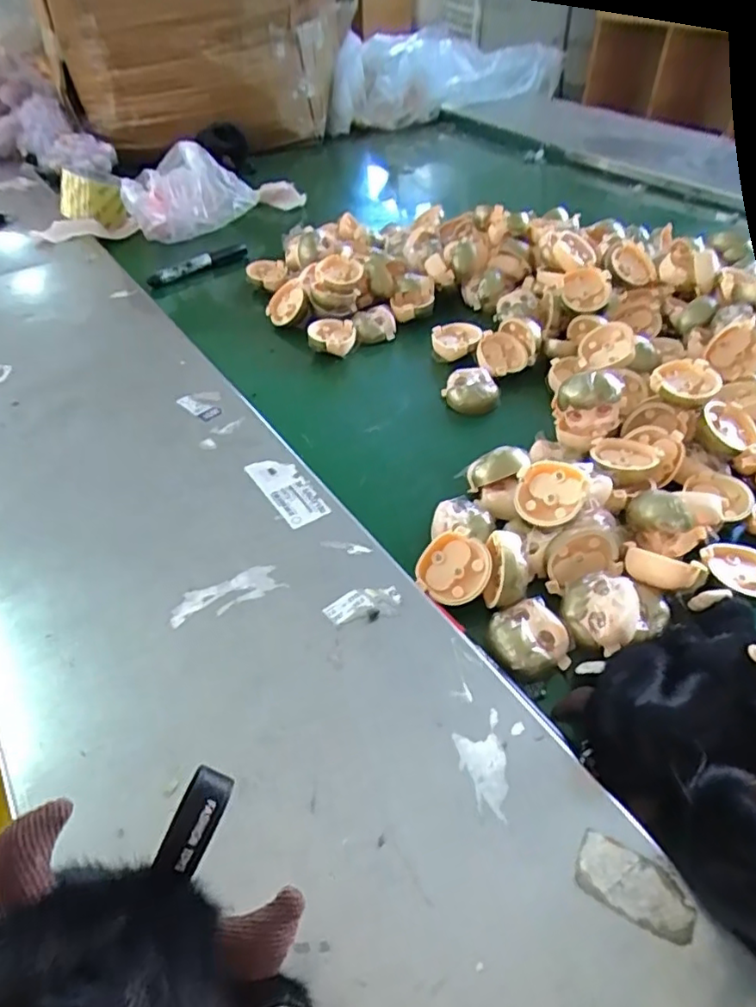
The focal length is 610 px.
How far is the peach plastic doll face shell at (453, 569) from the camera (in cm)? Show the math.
Endpoints: (414, 569), (492, 569)
True size ≈ 5.2 cm
Size in pixels = 492 - 414 = 78 px
Distance from the camera = focal length * true size / size in pixels = 610 * 5.2 / 78 = 40.7 cm
